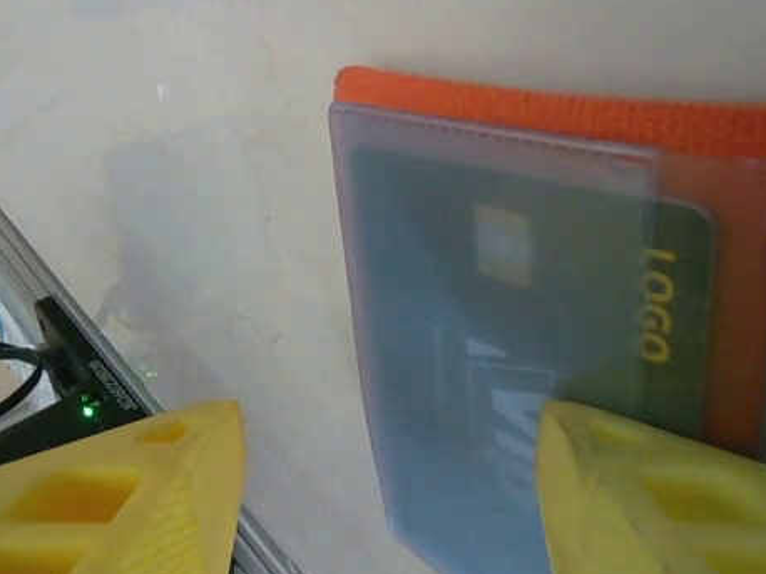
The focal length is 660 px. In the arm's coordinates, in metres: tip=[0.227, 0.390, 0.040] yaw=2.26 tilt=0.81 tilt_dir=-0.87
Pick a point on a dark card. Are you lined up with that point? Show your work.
Dark card: at (552, 298)
Going straight down, the gripper lands at: (473, 370)
Error right in the image: about 0.012 m
Error up in the image: about 0.021 m
Image right, in the arm's axes = (cos(yaw), sin(yaw)) = (cos(2.26), sin(2.26)) = (-0.636, 0.772)
Image up, in the arm's axes = (-sin(yaw), cos(yaw)) = (-0.772, -0.636)
Move = error right * image right + error up * image up = 0.012 * (-0.636, 0.772) + 0.021 * (-0.772, -0.636) = (-0.024, -0.004) m
Target = tip + move = (0.227, 0.390) + (-0.024, -0.004) = (0.203, 0.386) m
Length of the move = sqrt((-0.024)^2 + (-0.004)^2) = 0.024 m
Lined up (within 0.02 m)? 0.024 >= 0.02, so no
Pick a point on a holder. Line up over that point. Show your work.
Holder: at (602, 114)
Going straight down, the gripper lands at: (473, 370)
Error right in the image: about 0.014 m
Error up in the image: about 0.047 m
Image right, in the arm's axes = (cos(yaw), sin(yaw)) = (cos(2.26), sin(2.26)) = (-0.636, 0.772)
Image up, in the arm's axes = (-sin(yaw), cos(yaw)) = (-0.772, -0.636)
Move = error right * image right + error up * image up = 0.014 * (-0.636, 0.772) + 0.047 * (-0.772, -0.636) = (-0.045, -0.019) m
Target = tip + move = (0.227, 0.390) + (-0.045, -0.019) = (0.182, 0.371) m
Length of the move = sqrt((-0.045)^2 + (-0.019)^2) = 0.049 m
Already lined up (within 0.02 m)? 0.049 >= 0.02, so no
